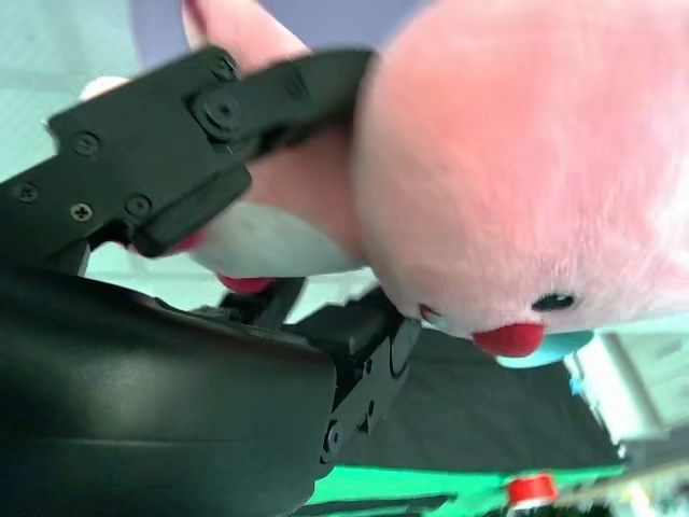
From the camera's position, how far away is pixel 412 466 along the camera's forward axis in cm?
72.6

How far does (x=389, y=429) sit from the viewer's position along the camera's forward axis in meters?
0.73

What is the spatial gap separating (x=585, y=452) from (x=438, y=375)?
14.69 inches

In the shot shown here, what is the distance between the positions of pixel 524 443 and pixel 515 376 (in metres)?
0.13

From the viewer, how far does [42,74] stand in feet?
0.70

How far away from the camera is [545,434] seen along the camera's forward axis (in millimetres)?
851

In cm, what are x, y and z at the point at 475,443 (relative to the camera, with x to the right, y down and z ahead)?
(23.8, 33.8, 78.5)

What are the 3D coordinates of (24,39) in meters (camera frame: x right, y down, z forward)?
(-0.154, -0.106, 0.201)

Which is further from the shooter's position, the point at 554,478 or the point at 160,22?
the point at 554,478

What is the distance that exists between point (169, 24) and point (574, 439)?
998mm

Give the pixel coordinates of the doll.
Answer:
(516, 172)

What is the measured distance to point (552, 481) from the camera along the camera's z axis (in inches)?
33.98

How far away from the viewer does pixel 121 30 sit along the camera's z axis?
203 mm

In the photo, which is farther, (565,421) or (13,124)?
(565,421)

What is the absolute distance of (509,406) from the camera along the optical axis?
84.2 centimetres

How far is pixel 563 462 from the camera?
84.3 centimetres

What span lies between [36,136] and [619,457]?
3.675 feet
